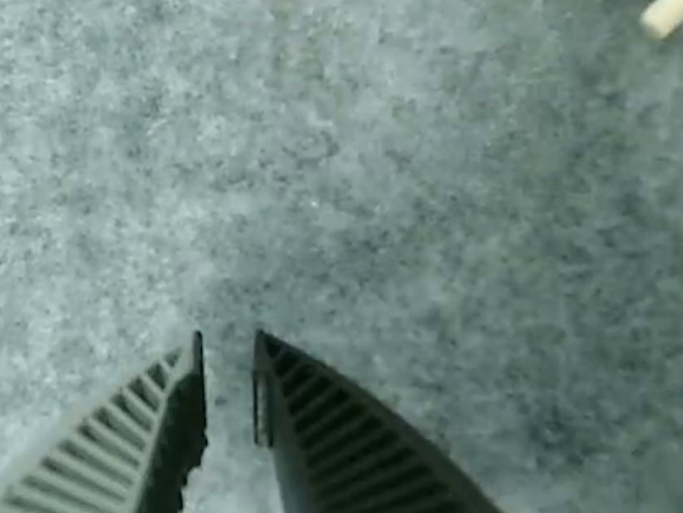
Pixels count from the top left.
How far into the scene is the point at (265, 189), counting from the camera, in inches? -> 5.4 in or so.
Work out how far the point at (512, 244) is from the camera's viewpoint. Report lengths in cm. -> Its depth is about 13.9 cm.
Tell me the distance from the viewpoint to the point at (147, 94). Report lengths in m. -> Looks like 0.135 m.
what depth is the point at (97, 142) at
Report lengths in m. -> 0.136 m from the camera.
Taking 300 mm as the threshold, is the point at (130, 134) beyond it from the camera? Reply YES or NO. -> NO
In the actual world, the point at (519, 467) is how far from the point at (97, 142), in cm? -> Straight line: 9.8 cm.
